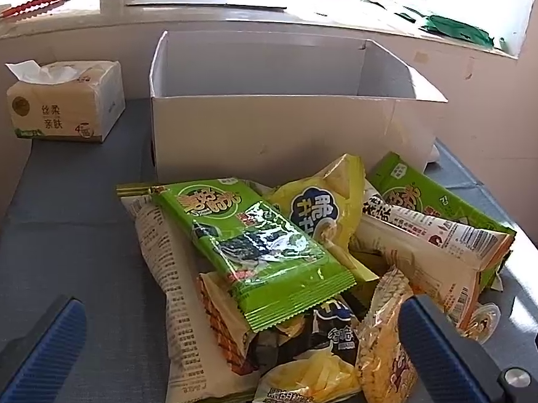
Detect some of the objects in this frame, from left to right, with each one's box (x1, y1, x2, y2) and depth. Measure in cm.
- tissue pack: [7, 61, 124, 142]; 40.7 cm
- white cardboard box: [150, 31, 447, 185]; 30.7 cm
- green snack packet: [153, 178, 355, 332]; 20.6 cm
- yellow snack bag: [267, 154, 379, 282]; 25.5 cm
- white snack bag: [351, 185, 513, 330]; 23.7 cm
- green snack packet: [368, 153, 516, 290]; 33.5 cm

